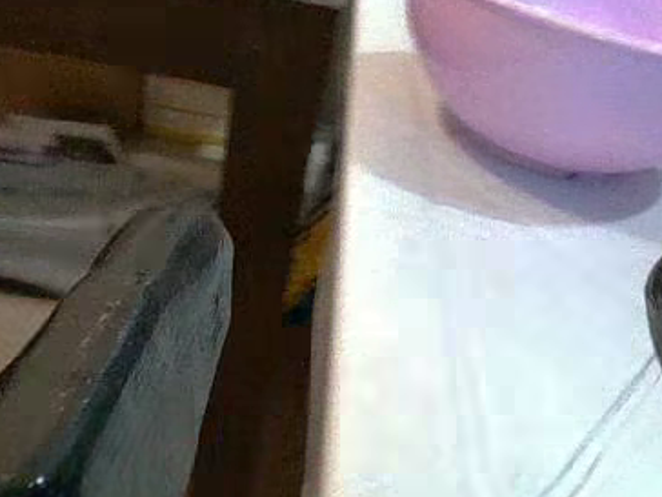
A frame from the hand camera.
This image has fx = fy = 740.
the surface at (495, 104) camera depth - 242mm
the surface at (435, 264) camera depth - 213mm
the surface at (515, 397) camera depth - 173mm
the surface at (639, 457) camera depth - 163mm
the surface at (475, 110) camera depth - 252mm
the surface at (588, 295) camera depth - 211mm
